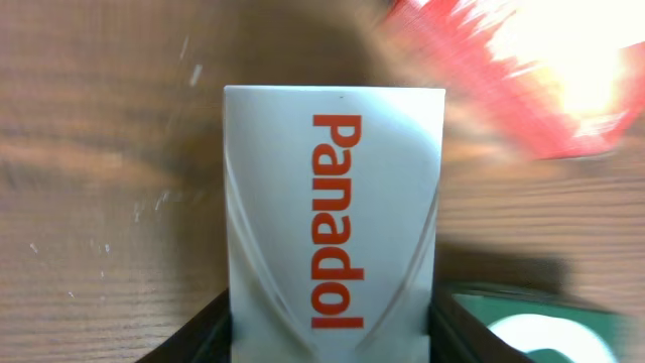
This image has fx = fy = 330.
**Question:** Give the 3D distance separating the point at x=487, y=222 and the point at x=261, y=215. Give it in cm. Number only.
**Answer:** 10.5

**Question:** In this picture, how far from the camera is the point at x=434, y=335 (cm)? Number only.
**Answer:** 6.4

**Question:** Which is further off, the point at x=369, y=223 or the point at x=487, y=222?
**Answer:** point at x=487, y=222

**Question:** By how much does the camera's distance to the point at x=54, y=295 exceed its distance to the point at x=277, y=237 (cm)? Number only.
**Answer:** 4.2

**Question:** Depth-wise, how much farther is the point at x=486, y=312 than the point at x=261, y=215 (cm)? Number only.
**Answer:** 3.9

